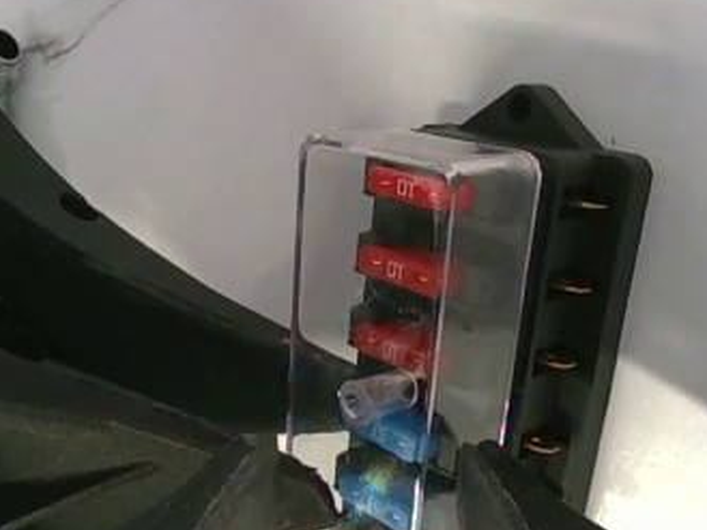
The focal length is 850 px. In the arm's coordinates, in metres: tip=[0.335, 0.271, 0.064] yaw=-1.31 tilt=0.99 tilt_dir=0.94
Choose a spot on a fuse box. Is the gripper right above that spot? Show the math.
Fuse box: at (465, 252)
Spot straight below the gripper: (391, 443)
Error right in the image ≈ 0.016 m
Error up in the image ≈ 0.035 m
Image right, in the arm's axes = (cos(yaw), sin(yaw)) = (cos(-1.31), sin(-1.31)) = (0.258, -0.966)
Image up, in the arm's axes = (-sin(yaw), cos(yaw)) = (0.966, 0.258)
Move = error right * image right + error up * image up = 0.016 * (0.258, -0.966) + 0.035 * (0.966, 0.258) = (0.038, -0.006) m
New position = tip + move = (0.335, 0.271) + (0.038, -0.006) = (0.373, 0.265) m
Length of the move = sqrt(0.038^2 + (-0.006)^2) = 0.038 m
Lined up (within 0.02 m)? 0.038 >= 0.02, so no
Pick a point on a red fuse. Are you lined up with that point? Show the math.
Red fuse: at (415, 187)
Spot straight below the gripper: (391, 443)
Error right in the image ≈ 0.008 m
Error up in the image ≈ 0.045 m
Image right, in the arm's axes = (cos(yaw), sin(yaw)) = (cos(-1.31), sin(-1.31)) = (0.258, -0.966)
Image up, in the arm's axes = (-sin(yaw), cos(yaw)) = (0.966, 0.258)
Move = error right * image right + error up * image up = 0.008 * (0.258, -0.966) + 0.045 * (0.966, 0.258) = (0.046, 0.004) m
New position = tip + move = (0.335, 0.271) + (0.046, 0.004) = (0.381, 0.275) m
Length of the move = sqrt(0.046^2 + 0.004^2) = 0.046 m
Lined up (within 0.02 m)? 0.046 >= 0.02, so no
